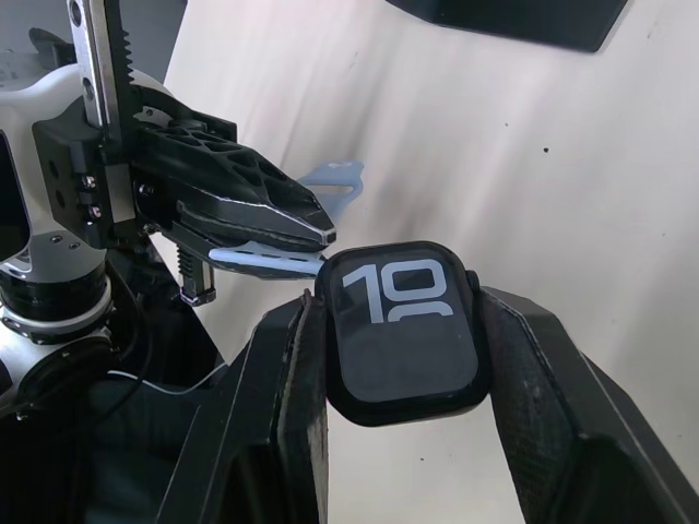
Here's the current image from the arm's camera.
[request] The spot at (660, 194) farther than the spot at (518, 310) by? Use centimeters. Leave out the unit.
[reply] 5
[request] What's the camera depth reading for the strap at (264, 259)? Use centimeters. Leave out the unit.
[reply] 11
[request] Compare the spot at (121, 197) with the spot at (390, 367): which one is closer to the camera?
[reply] spot at (390, 367)
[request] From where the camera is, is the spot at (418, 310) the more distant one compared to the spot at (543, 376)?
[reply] Yep
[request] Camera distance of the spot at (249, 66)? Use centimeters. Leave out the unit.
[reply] 41
